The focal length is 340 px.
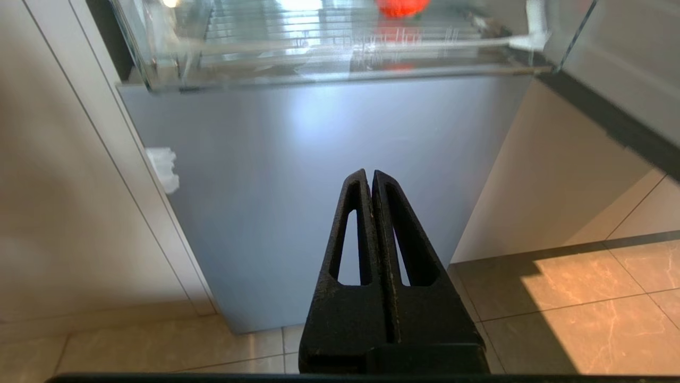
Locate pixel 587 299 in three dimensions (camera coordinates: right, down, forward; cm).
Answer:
(80.8, 35.5, 111.2)

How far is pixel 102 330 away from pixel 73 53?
85.6 cm

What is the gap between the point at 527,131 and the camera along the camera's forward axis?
696 mm

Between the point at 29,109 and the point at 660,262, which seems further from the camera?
the point at 660,262

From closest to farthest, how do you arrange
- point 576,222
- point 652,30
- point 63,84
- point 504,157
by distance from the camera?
1. point 652,30
2. point 63,84
3. point 504,157
4. point 576,222

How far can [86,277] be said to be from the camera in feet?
2.71

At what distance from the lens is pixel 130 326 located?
1014 millimetres

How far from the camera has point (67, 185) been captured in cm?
63.8

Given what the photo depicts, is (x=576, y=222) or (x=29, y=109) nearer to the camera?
(x=29, y=109)

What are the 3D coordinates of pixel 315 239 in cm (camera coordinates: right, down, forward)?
(-5.5, 10.5, 74.1)

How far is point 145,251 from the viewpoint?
31.52 inches

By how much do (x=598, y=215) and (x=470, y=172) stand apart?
2.122ft

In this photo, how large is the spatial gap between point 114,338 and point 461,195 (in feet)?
3.40

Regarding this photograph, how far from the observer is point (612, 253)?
48.70 inches

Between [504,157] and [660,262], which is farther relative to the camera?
[660,262]

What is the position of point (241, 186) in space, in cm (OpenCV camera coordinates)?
(-17.4, -0.8, 60.1)

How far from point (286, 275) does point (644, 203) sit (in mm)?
1104

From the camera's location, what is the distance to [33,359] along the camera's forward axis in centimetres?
94.4

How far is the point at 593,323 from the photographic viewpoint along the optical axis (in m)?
1.05

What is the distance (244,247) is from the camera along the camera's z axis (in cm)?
71.6

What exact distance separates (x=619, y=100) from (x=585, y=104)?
0.141 ft

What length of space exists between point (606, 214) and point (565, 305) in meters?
0.31

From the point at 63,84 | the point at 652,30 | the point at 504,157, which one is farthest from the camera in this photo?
the point at 504,157
